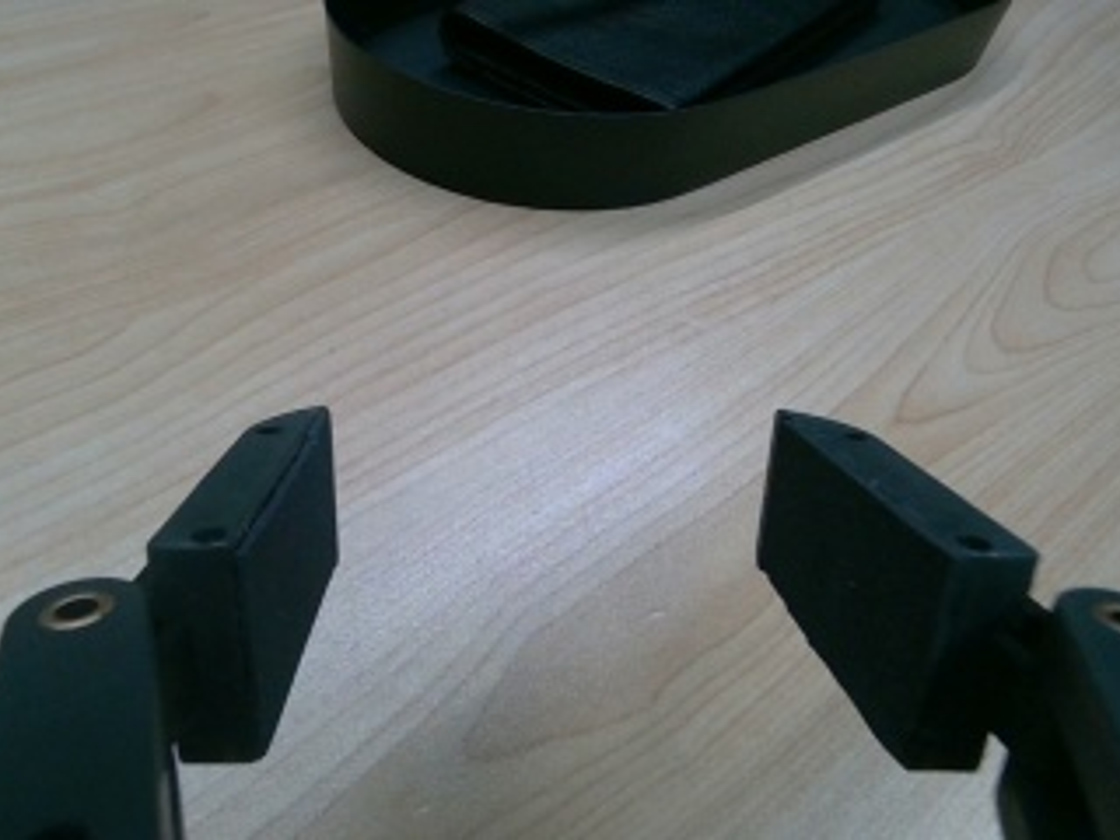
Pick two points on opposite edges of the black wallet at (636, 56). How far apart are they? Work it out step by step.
Actual size ≈ 13.5 cm
Edge pixels: (453, 56), (810, 56)
Size in pixels = 810 - 453 = 357 px
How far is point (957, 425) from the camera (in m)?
0.18
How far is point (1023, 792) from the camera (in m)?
0.06
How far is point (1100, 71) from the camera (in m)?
0.31
